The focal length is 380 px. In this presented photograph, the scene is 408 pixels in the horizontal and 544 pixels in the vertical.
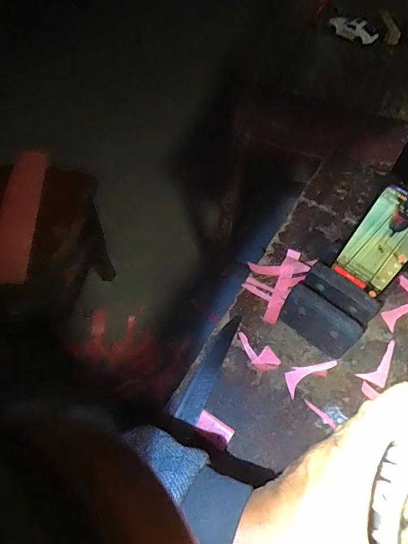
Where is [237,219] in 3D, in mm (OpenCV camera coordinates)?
(103, -165, 1192)

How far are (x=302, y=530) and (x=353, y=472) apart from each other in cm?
4.5

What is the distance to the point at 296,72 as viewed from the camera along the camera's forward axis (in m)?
0.779

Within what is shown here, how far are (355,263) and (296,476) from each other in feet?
1.114

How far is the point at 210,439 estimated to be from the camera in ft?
1.569

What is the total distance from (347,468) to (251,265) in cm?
38.0

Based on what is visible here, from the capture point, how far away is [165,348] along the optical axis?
120.3cm

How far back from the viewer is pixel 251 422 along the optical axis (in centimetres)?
49.2

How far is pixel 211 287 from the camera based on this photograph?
1.264 m

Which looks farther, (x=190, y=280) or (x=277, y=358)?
(x=190, y=280)

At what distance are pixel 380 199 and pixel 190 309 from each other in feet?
2.840

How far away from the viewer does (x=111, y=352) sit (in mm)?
1178

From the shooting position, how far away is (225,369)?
0.526 metres

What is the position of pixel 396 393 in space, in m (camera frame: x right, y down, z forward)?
(0.127, 0.080, 0.252)

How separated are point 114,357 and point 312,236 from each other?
0.779m

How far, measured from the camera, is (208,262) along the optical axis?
1288 millimetres

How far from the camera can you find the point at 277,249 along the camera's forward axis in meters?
0.630

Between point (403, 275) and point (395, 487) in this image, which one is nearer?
point (395, 487)

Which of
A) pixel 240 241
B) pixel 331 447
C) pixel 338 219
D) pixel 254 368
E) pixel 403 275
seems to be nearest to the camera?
pixel 331 447

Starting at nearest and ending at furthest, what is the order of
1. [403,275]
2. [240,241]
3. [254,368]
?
[254,368] → [403,275] → [240,241]

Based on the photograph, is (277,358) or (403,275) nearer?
(277,358)

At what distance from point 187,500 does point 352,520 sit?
0.101 meters

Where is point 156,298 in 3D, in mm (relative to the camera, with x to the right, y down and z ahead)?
(-163, 92, 1305)
